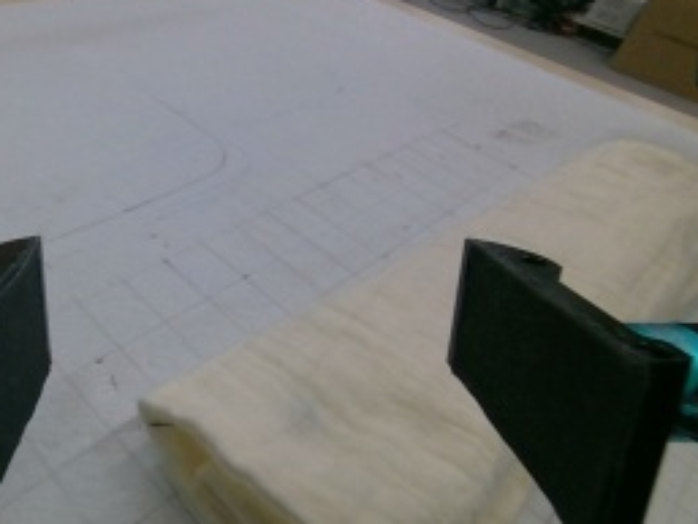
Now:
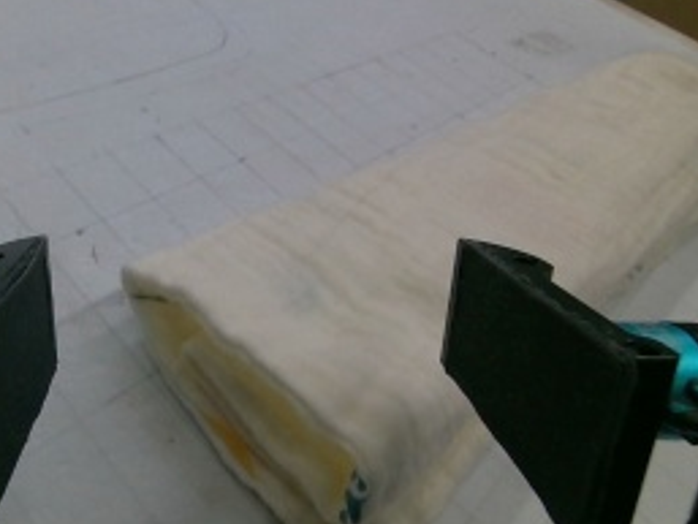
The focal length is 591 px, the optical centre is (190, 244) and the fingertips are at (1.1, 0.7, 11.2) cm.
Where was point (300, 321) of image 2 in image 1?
[301, 443]
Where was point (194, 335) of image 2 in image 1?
[205, 461]
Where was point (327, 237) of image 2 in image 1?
[323, 356]
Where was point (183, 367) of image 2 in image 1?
[198, 490]
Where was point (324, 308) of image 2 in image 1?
[324, 427]
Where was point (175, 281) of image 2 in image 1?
[185, 412]
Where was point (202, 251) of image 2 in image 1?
[209, 378]
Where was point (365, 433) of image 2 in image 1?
out of view
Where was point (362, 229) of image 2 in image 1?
[356, 346]
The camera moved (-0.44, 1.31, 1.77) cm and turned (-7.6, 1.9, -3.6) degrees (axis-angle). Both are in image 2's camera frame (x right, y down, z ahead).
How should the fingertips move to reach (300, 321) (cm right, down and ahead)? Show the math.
Same point in image 1: (301, 443)
Lens distortion: small
With the camera's turn undone = (301, 443) rotated by (7.6, -1.9, 3.6) degrees = (268, 364)
Disparity in y = 364 - 321 = 43 px
Pixels from centre = 364 - 244 = 120 px
Depth = (focal length * move down - pixels from centre * move ahead) / disparity = (591 * 1.31 - 120 * 1.77) / 43 = (774.21 - 212.4) / 43 = 561.81 / 43 = 13.1 cm
Right of the camera = (x - centre x) * depth / focal length = (300 - 190) * 13.1 / 591 = 2.4 cm
Down from the camera = (y - centre y) * depth / focal length = (321 - 244) * 13.1 / 591 = 1.7 cm
From the fingertips = (right, down, depth) - fingertips = (2.4, 1.7, 13.1) - (1.1, 0.7, 11.2) = (1.3, 1.0, 1.9) cm
Between the fingers? maybe
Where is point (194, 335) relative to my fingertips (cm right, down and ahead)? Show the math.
Same point in image 1: (205, 461)
Lens distortion: small
With the camera's turn undone = (205, 461) rotated by (7.6, -1.9, 3.6) degrees = (174, 376)
Disparity in y = 376 - 335 = 41 px
Pixels from centre = 376 - 244 = 132 px
Depth = (focal length * move down - pixels from centre * move ahead) / disparity = (591 * 1.31 - 132 * 1.77) / 41 = (774.21 - 233.64) / 41 = 540.57 / 41 = 13.2 cm
Right of the camera = (x - centre x) * depth / focal length = (194 - 190) * 13.2 / 591 = 0.1 cm
Down from the camera = (y - centre y) * depth / focal length = (335 - 244) * 13.2 / 591 = 2.0 cm
From the fingertips = (right, down, depth) - fingertips = (0.1, 2.0, 13.2) - (1.1, 0.7, 11.2) = (-1.0, 1.3, 2.0) cm
Between the fingers? no
